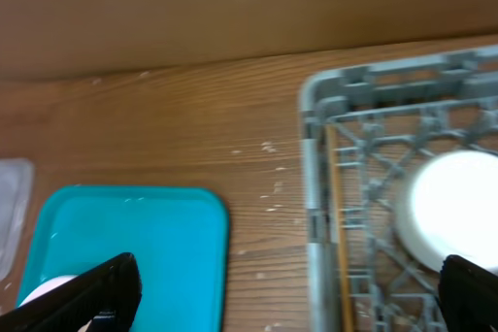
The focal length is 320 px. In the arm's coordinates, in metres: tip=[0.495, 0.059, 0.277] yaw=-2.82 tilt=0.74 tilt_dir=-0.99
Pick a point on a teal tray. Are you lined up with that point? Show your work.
Teal tray: at (160, 223)
Spot straight below the gripper: (345, 254)
Error right in the picture ~ -0.246 m
Error up in the picture ~ 0.036 m
Picture right, in the arm's axes = (cos(yaw), sin(yaw)) = (cos(-2.82), sin(-2.82)) = (-0.949, -0.316)
Picture up, in the arm's axes = (-sin(yaw), cos(yaw)) = (0.316, -0.949)
Move = error right * picture right + error up * picture up = -0.246 * (-0.949, -0.316) + 0.036 * (0.316, -0.949) = (0.245, 0.044) m
New position = tip + move = (0.495, 0.059) + (0.245, 0.044) = (0.740, 0.103) m
Distance to move = sqrt(0.245**2 + 0.044**2) = 0.249 m
Lined up (within 0.02 m)? 0.249 >= 0.02, so no
